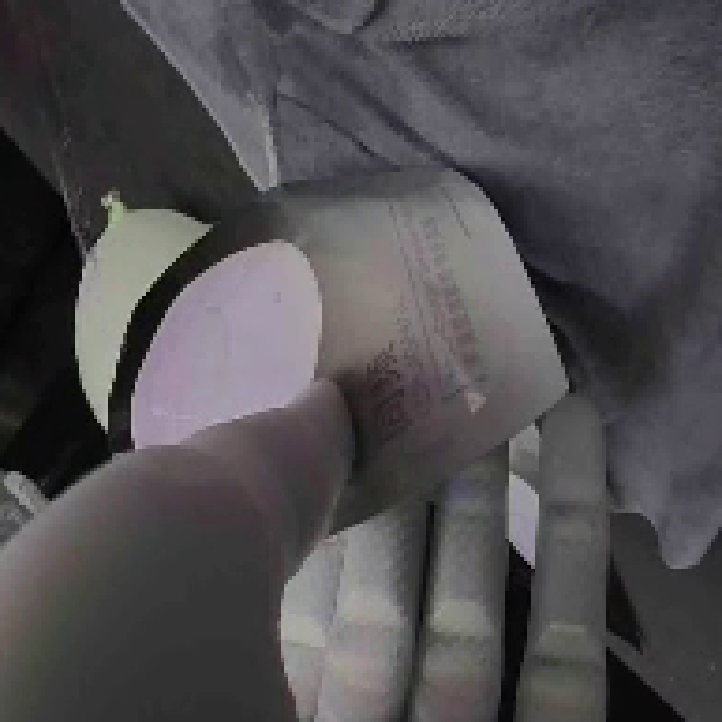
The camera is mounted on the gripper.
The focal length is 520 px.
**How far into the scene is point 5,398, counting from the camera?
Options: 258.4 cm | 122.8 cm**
122.8 cm

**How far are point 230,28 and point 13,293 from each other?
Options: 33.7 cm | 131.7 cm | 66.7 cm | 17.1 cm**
131.7 cm

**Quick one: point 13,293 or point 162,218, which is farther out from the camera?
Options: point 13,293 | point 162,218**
point 13,293

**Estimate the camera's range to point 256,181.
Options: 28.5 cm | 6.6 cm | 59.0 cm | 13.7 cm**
28.5 cm

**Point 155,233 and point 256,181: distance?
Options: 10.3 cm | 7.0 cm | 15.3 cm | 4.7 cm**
10.3 cm

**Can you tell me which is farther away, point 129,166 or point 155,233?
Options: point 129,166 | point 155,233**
point 129,166

